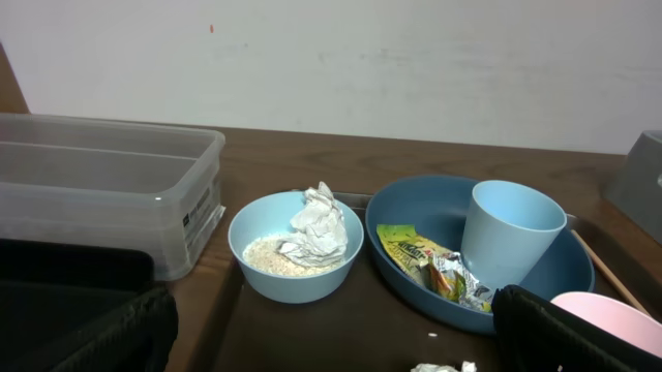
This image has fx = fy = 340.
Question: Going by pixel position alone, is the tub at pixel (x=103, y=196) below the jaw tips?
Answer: no

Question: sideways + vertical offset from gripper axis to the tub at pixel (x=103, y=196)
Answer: left by 16.7 cm, down by 4.1 cm

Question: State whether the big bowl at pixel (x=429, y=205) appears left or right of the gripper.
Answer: right

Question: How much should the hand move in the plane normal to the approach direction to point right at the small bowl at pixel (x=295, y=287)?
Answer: left by 2.9 cm, down by 11.4 cm

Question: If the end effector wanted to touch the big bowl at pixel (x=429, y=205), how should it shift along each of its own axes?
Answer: right by 11.2 cm, down by 11.9 cm, forward by 27.1 cm

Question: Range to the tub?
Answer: approx. 24.3 cm

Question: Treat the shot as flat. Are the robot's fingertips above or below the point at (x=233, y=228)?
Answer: below

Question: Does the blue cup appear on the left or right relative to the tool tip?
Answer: right

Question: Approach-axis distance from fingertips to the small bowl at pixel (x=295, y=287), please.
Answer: approx. 13.0 cm

